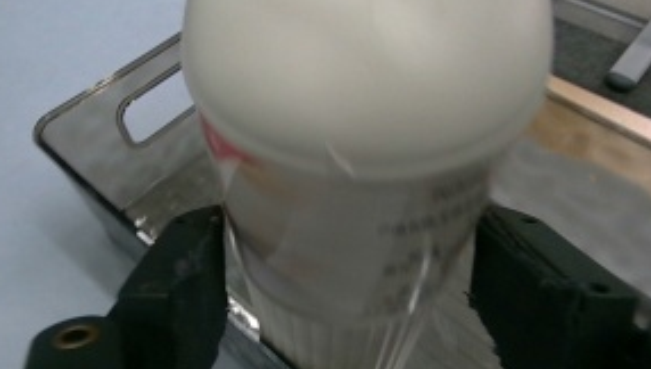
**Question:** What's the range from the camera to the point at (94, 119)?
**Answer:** 21.2 centimeters

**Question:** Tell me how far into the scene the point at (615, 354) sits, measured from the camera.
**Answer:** 7.1 centimeters

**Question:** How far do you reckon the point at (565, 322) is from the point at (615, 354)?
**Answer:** 0.8 centimeters

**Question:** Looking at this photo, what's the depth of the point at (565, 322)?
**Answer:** 7.2 centimeters

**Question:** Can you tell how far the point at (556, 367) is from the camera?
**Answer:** 7.3 centimeters

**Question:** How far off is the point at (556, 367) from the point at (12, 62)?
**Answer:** 37.3 centimeters

